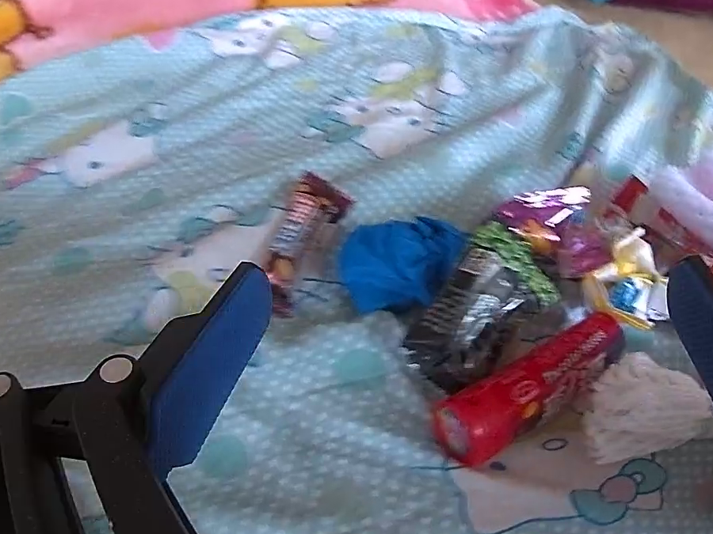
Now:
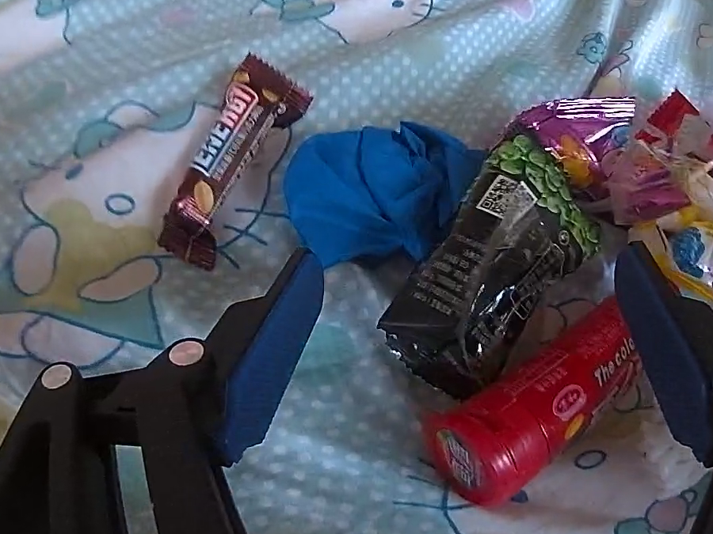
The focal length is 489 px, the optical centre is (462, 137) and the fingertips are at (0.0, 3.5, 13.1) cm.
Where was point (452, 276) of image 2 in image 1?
[445, 310]
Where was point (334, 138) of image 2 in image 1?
[369, 228]
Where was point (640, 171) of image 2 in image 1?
[581, 241]
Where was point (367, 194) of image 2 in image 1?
[392, 264]
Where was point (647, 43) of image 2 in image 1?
[620, 135]
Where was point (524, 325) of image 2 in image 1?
[502, 349]
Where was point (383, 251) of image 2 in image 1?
[405, 302]
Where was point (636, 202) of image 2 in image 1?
[581, 262]
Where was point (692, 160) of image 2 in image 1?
[632, 229]
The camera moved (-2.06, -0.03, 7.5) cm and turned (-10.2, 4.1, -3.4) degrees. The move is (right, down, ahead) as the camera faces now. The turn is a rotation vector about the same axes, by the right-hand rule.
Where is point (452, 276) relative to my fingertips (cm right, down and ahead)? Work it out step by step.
Same point in image 1: (445, 310)
Lens distortion: too large to triangulate
Depth by eye ~ 12.2 cm
Right of the camera = (x - centre x) * depth / focal length = (452 - 462) * 12.2 / 489 = -0.2 cm
Down from the camera = (y - centre y) * depth / focal length = (276 - 137) * 12.2 / 489 = 3.5 cm
Offset = (right, down, depth) - fingertips = (-0.2, 3.5, 12.2) - (0.0, 3.5, 13.1) = (-0.2, 0.0, -0.9) cm
Would the fingertips close on that exact spot? yes
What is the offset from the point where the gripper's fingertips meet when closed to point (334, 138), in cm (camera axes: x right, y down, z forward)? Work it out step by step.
Same point in image 1: (369, 228)
Lens distortion: small
With the camera's turn undone = (369, 228) rotated by (10.2, -4.1, 3.4) degrees = (331, 134)
Parallax in y = 134 - 138 = -4 px, too small to triangulate
Depth by eye ~ 15.4 cm
Right of the camera = (x - centre x) * depth / focal length = (334 - 462) * 15.4 / 489 = -4.0 cm
Down from the camera = (y - centre y) * depth / focal length = (138 - 137) * 15.4 / 489 = 0.0 cm
Offset = (right, down, depth) - fingertips = (-4.0, 0.0, 15.4) - (0.0, 3.5, 13.1) = (-4.0, -3.5, 2.3) cm
Would the fingertips close on that exact spot? no
